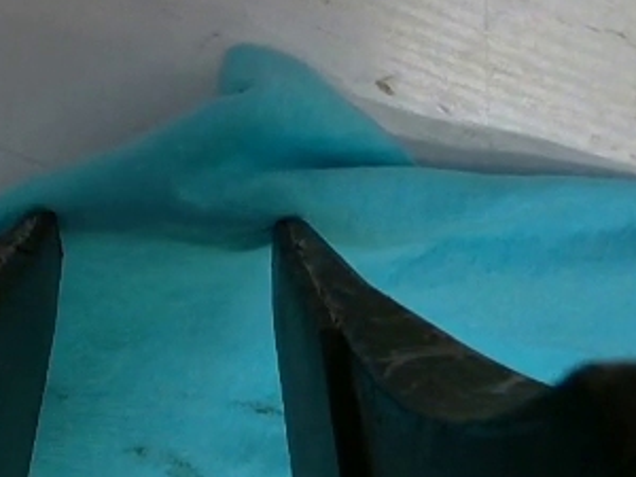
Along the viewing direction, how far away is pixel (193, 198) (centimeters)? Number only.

16.1

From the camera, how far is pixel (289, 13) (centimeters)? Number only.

14.6

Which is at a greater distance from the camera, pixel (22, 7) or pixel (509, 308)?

pixel (509, 308)

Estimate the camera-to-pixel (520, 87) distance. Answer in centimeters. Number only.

15.6

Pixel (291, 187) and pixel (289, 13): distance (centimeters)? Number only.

3.3

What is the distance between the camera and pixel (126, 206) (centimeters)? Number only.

16.2

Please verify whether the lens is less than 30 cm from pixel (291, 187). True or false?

True

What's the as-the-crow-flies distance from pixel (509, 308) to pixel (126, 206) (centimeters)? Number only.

8.2

